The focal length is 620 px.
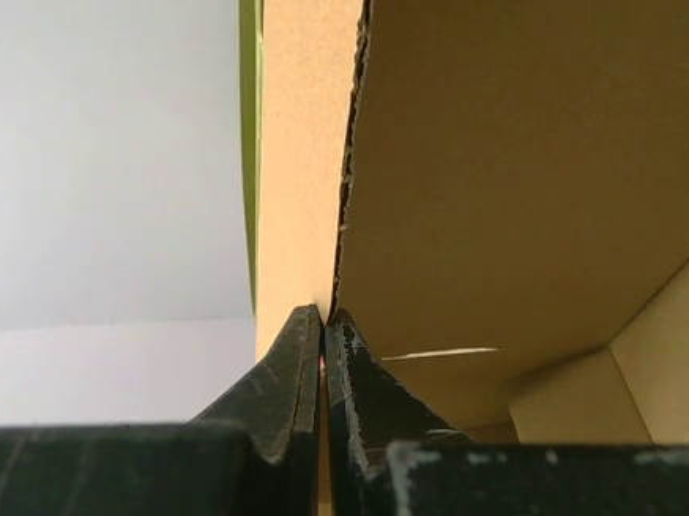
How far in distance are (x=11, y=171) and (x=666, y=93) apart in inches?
29.42

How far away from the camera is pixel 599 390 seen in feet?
1.030

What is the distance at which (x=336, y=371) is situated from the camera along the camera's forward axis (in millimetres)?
104

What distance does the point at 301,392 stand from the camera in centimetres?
9.4

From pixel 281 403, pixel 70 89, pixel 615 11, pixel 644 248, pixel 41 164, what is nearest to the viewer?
pixel 281 403

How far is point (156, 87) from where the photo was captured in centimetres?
67.7

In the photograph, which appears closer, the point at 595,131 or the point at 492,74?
the point at 492,74

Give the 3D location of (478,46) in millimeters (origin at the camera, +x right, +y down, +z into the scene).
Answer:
(31, -49, 145)

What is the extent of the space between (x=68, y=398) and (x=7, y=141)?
420 millimetres

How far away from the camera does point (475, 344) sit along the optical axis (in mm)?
278

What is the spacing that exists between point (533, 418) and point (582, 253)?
0.113 m

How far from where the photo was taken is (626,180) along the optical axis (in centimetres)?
20.6

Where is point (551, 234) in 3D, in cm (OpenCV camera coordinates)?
(7.3, -0.8, 22.1)

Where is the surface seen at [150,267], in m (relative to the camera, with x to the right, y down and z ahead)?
(-0.289, 0.014, 0.918)

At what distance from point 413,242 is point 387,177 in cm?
3.6

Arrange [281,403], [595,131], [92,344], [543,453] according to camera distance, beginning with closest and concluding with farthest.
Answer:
[543,453], [281,403], [595,131], [92,344]

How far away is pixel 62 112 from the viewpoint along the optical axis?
0.682 m

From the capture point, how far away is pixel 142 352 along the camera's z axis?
3.259 feet

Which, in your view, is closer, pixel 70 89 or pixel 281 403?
pixel 281 403

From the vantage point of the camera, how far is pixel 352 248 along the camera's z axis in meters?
0.193

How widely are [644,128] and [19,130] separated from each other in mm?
690

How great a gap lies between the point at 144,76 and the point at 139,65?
0.047ft
